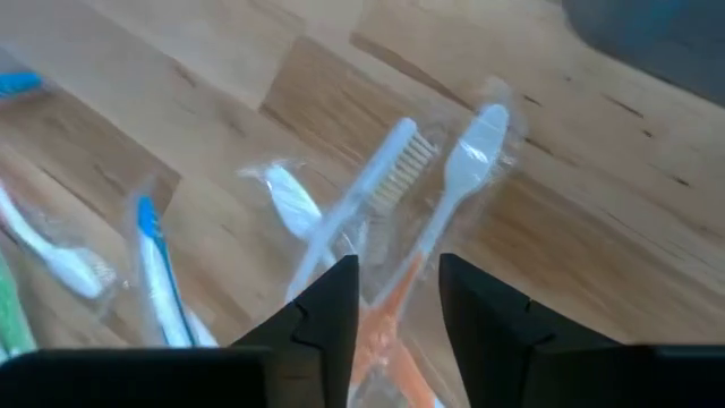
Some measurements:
Query: Straight-line check: does the white toothbrush at (363, 186) lie more than 60 mm from the fingertips? Yes or no?
Result: no
Query: Would the gripper's fingertips need to travel 28 mm or less in a straight line to reach the orange handle at (383, 332)? Yes or no?
Result: no
Query: As the frame is displayed, does the orange-handled toothbrush at (460, 186) sit down or up from the orange handle at (383, 332)?
Result: up
Query: are my fingertips right of the orange-handled toothbrush at (460, 186)? Yes or no?
Result: no
